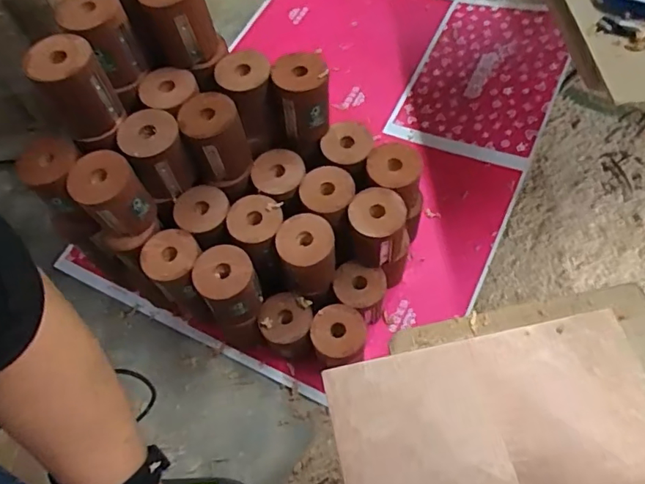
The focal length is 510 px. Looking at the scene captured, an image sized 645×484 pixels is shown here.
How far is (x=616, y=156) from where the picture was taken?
93.4cm

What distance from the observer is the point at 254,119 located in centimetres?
74.3

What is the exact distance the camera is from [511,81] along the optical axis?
1013 millimetres

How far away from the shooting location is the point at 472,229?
88.3 centimetres

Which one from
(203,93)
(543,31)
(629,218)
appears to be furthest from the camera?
(543,31)

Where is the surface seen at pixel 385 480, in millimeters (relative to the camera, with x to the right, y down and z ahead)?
(51, 196, 423)

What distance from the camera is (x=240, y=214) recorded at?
72.2cm

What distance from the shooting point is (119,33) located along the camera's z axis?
2.134ft

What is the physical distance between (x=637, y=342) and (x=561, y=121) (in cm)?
62.2

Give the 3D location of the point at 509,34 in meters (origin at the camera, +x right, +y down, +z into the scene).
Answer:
(0.385, -0.428, 1.064)

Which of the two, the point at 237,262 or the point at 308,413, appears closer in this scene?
the point at 237,262

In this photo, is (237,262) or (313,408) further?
(313,408)

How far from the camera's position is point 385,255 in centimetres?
75.8

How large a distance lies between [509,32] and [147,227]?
2.735 feet

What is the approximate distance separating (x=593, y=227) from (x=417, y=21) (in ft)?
1.923

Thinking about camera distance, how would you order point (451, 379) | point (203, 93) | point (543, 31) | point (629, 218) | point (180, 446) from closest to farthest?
point (451, 379), point (203, 93), point (180, 446), point (629, 218), point (543, 31)

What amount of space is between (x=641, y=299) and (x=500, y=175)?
0.470m

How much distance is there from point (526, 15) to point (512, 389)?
906mm

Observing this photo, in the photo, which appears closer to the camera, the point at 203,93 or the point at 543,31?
the point at 203,93

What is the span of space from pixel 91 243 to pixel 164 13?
334 millimetres

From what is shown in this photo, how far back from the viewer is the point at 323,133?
0.755 meters

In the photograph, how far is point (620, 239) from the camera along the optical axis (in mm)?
860

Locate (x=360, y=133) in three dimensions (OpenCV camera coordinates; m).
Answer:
(0.057, -0.160, 0.764)
